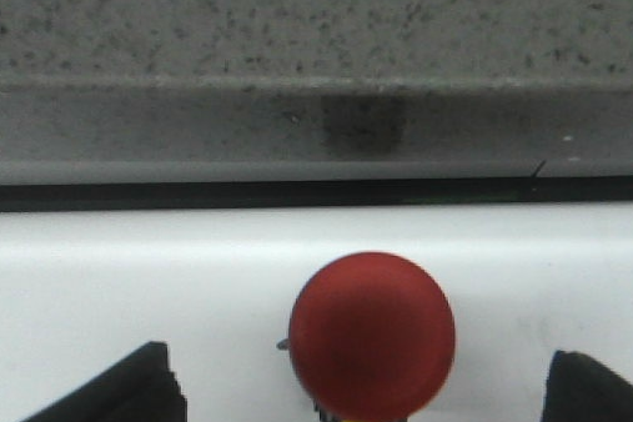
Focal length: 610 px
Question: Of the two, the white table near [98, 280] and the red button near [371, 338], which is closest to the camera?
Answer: The red button

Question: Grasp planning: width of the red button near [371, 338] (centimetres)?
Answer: 3.9 centimetres

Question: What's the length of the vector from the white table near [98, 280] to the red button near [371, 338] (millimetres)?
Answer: 123 millimetres

